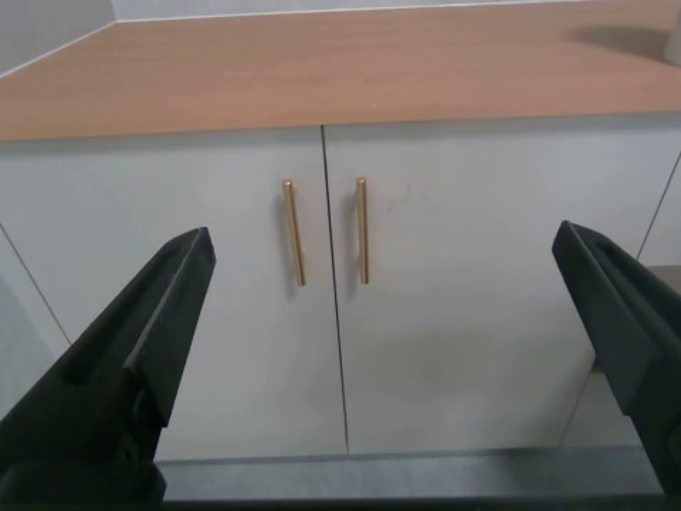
1. How far into the scene is pixel <4, 200>, counting from the camera?
A) 10.5 in B) 14.7 in C) 20.7 in
C) 20.7 in
2. I'd like the distance from the camera to pixel <273, 374>.
A) 168.1 in B) 51.3 in C) 92.9 in D) 28.4 in
D) 28.4 in
3. I'd like the distance from the camera to pixel <416, 251>.
A) 22.6 in B) 10.7 in
A) 22.6 in
4. Estimate how far from the lens pixel <487, 121> is.
A) 10.0 in B) 18.4 in
B) 18.4 in
5. Of the two, pixel <328, 111> and pixel <555, 460>, which one is farther back?
A) pixel <555, 460> B) pixel <328, 111>
A) pixel <555, 460>
6. From where this photo was taken, how far away is pixel <664, 341>?
A) 2.1 in B) 3.2 in
B) 3.2 in
7. Distance from pixel <328, 111> to pixel <416, 251>?
A) 17.6 in B) 8.2 in C) 81.6 in D) 37.9 in
B) 8.2 in
